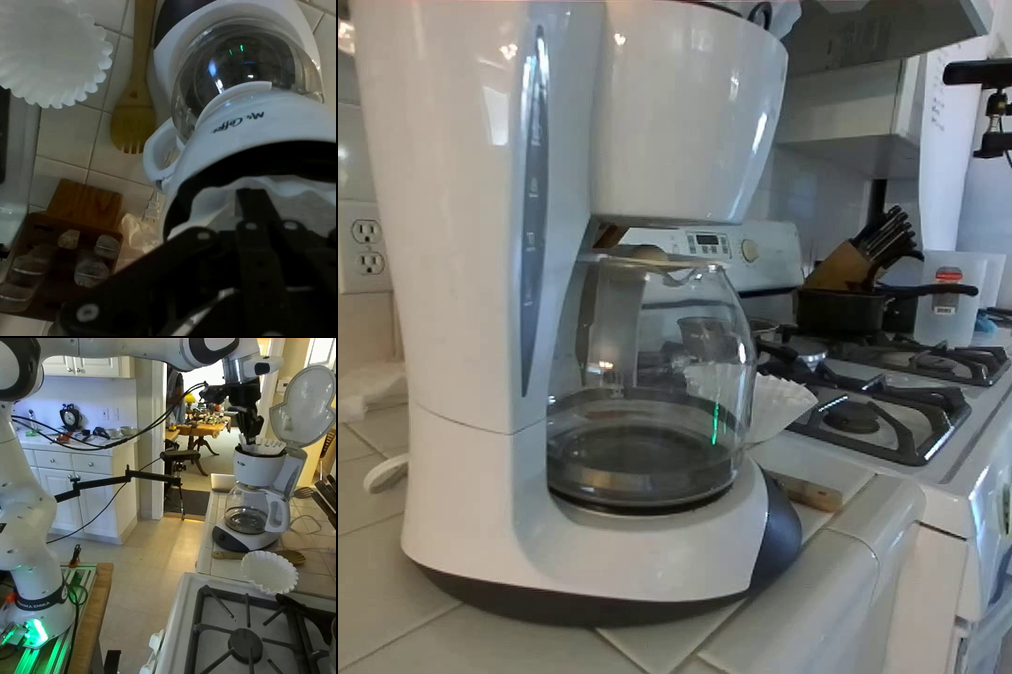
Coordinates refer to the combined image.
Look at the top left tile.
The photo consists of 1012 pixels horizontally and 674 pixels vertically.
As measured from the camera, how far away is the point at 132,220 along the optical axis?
24.38 inches

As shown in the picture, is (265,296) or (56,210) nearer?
(265,296)

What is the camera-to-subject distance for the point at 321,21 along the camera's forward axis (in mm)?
414

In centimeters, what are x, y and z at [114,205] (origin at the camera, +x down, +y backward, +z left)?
(6.1, -56.4, 8.6)

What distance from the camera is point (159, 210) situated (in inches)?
24.24

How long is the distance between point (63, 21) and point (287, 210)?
0.378m

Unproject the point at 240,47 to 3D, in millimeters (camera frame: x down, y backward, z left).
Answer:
(-116, -328, -70)

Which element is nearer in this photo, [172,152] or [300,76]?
[300,76]

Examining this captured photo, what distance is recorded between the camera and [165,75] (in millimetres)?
411

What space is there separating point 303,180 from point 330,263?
0.253 feet

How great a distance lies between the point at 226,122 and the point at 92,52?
279 millimetres

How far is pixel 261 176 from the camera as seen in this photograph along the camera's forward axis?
0.565ft

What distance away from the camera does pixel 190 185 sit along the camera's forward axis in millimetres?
181

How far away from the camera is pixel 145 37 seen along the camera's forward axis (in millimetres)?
425

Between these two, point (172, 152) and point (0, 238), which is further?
point (0, 238)

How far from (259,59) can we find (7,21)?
0.968 ft

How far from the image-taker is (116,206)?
0.563 m
